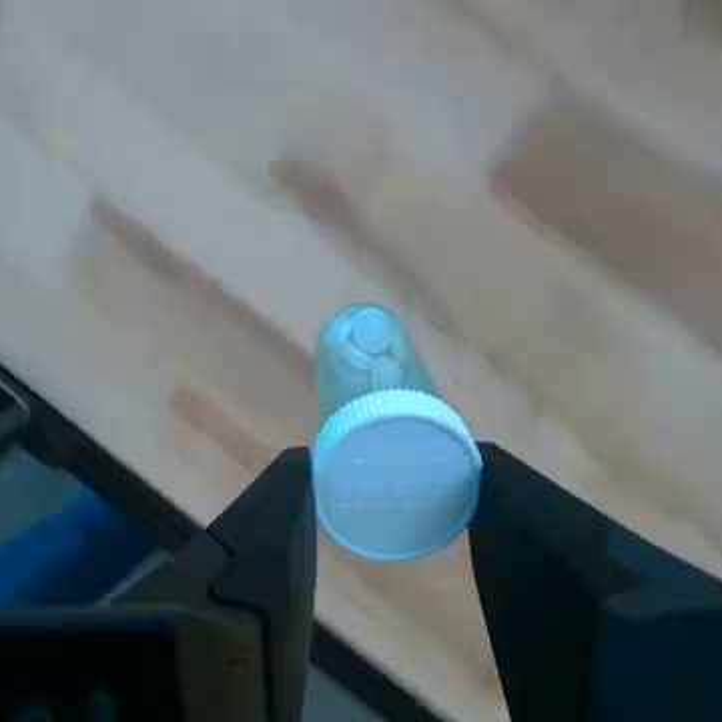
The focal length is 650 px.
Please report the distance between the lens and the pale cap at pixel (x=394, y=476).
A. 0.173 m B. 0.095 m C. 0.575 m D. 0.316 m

B

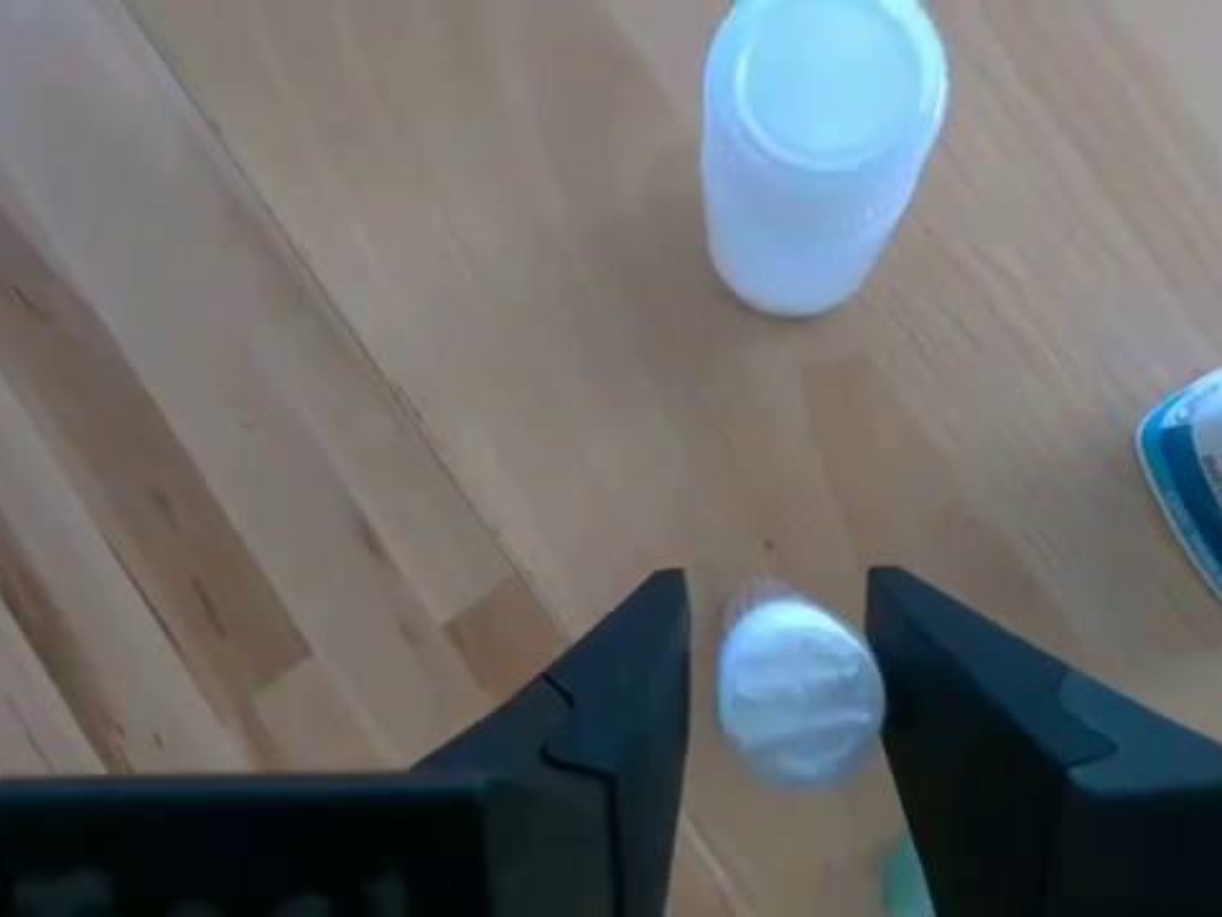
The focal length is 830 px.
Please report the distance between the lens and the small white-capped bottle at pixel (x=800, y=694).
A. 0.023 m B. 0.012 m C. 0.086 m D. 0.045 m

C

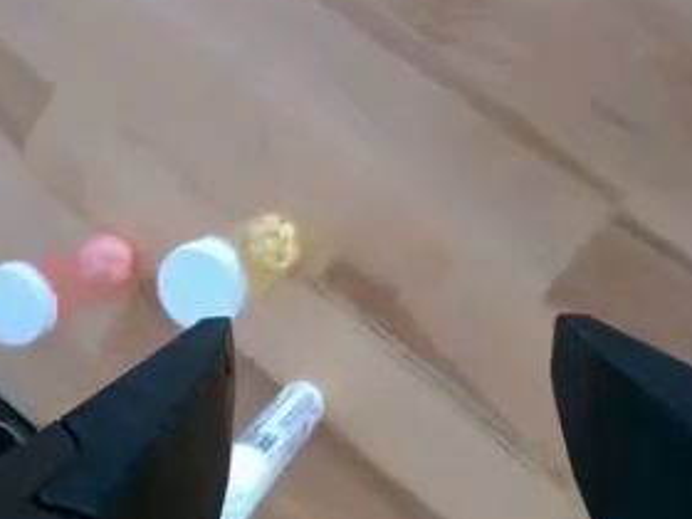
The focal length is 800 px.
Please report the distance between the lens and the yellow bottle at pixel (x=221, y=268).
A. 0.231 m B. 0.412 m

A

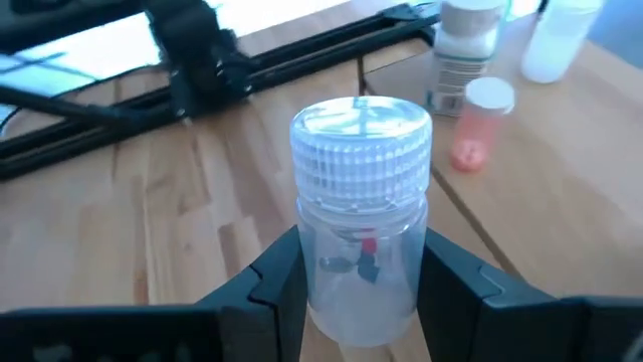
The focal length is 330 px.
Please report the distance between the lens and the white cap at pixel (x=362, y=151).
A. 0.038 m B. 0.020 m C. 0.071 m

C

